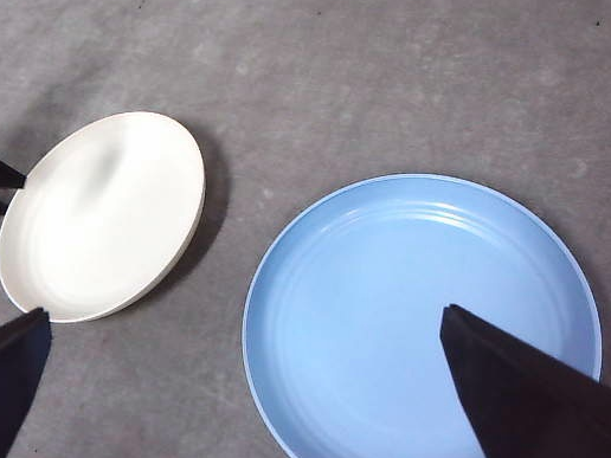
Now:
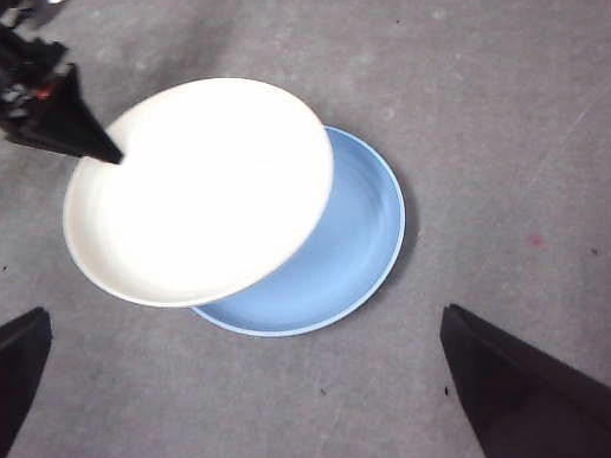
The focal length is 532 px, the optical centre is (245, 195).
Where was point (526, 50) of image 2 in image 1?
out of view
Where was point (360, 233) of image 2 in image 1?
hidden
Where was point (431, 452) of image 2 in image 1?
out of view
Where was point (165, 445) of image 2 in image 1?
out of view
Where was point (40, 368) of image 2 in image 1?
on the gripper
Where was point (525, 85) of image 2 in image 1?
out of view
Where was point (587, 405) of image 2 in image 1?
on the gripper
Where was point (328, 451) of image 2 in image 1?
out of view
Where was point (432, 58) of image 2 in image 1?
out of view
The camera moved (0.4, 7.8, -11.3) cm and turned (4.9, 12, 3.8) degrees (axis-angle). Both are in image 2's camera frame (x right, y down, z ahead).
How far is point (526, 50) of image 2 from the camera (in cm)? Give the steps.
Match in image 1: out of view, so can't triangulate
Estimated depth ≈ 49.9 cm
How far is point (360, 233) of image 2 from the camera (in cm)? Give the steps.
Match in image 1: hidden, so can't triangulate
Estimated depth ≈ 43.1 cm
